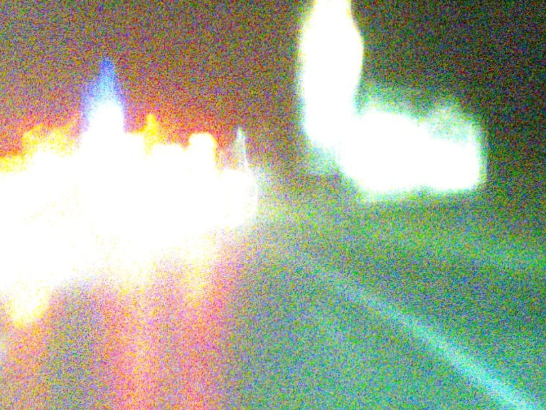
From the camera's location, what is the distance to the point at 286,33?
136 ft

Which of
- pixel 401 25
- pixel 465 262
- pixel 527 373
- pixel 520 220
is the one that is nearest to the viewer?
pixel 527 373

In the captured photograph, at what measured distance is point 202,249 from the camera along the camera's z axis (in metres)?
38.1

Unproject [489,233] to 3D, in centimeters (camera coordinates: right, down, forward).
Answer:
(369, 48, 3807)

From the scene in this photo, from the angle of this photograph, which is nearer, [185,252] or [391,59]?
[185,252]

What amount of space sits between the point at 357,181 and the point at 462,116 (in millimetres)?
2297

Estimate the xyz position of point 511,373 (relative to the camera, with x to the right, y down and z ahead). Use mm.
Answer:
(1573, 1103, 14756)

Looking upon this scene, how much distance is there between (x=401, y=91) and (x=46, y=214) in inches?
452

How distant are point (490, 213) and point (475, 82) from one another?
225cm

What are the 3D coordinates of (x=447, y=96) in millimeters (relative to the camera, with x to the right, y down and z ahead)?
(3010, -1852, 38584)

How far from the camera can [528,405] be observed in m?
13.5

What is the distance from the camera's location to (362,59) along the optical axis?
4141cm

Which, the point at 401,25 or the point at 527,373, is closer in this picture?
the point at 527,373

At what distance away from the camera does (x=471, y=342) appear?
17.7 m

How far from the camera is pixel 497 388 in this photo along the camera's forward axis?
14.3 metres

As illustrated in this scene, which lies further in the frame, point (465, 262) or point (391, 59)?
point (391, 59)

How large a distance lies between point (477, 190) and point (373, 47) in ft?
15.5

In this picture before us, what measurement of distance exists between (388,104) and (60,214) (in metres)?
9.11

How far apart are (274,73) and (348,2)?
6.21 ft

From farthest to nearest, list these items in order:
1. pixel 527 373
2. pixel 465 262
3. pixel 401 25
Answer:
pixel 401 25 → pixel 465 262 → pixel 527 373

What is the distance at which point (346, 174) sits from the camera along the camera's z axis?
39.1 m

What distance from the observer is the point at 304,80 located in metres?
41.6

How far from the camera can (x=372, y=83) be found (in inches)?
1633
